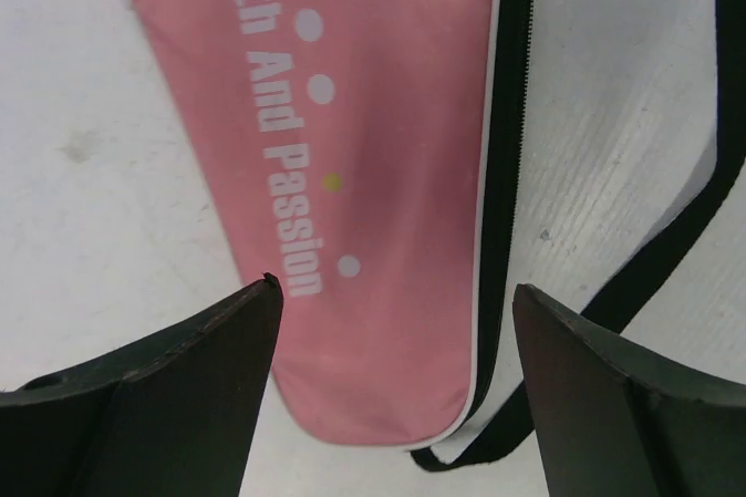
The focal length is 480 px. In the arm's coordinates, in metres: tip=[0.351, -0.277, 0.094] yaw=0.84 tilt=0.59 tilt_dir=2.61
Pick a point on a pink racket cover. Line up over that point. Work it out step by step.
Pink racket cover: pixel (387, 187)
Where the gripper would land: (419, 233)
Gap right in the image ≈ -0.014 m
Gap up in the image ≈ 0.020 m
Image right, in the arm's axes = (cos(yaw), sin(yaw)) = (cos(0.84), sin(0.84)) = (0.667, 0.745)
Image up, in the arm's axes = (-sin(yaw), cos(yaw)) = (-0.745, 0.667)
Move = gap right × image right + gap up × image up = -0.014 × (0.667, 0.745) + 0.020 × (-0.745, 0.667) = (-0.024, 0.003) m
Target = tip + move = (0.351, -0.277) + (-0.024, 0.003) = (0.327, -0.274) m
Distance to move = √((-0.024)² + 0.003²) = 0.024 m
Already lined up (within 0.02 m)? 0.024 ≥ 0.02, so no
